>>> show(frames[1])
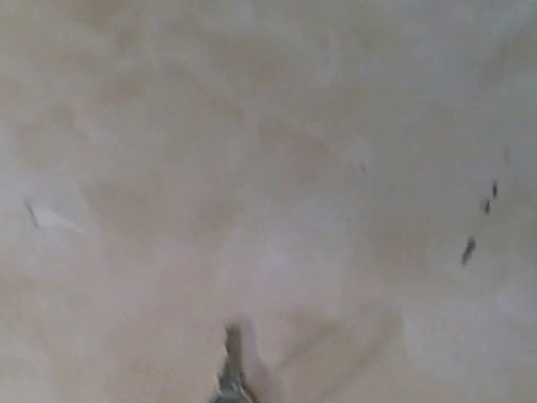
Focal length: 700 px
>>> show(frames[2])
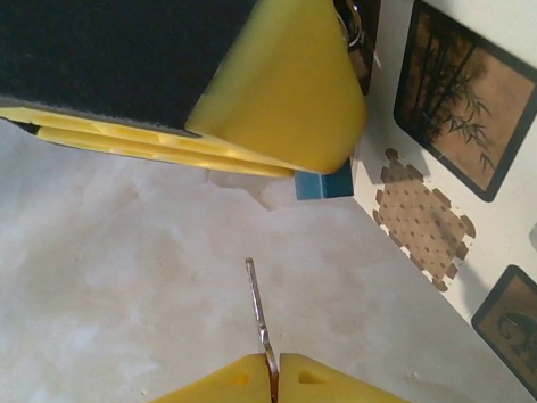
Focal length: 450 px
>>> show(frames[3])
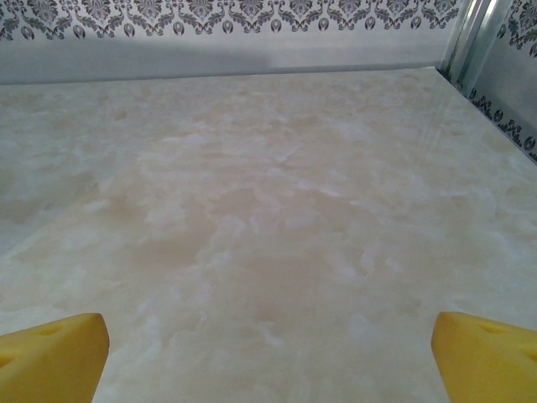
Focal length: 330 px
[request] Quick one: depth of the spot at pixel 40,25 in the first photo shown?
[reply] 0.194 m
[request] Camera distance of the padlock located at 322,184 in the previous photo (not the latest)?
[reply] 0.091 m
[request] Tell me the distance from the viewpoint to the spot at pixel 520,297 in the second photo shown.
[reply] 0.082 m
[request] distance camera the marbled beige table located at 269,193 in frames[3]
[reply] 0.253 m
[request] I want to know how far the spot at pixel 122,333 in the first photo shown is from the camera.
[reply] 0.190 m
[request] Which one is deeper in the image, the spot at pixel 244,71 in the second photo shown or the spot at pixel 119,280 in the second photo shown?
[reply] the spot at pixel 119,280 in the second photo shown
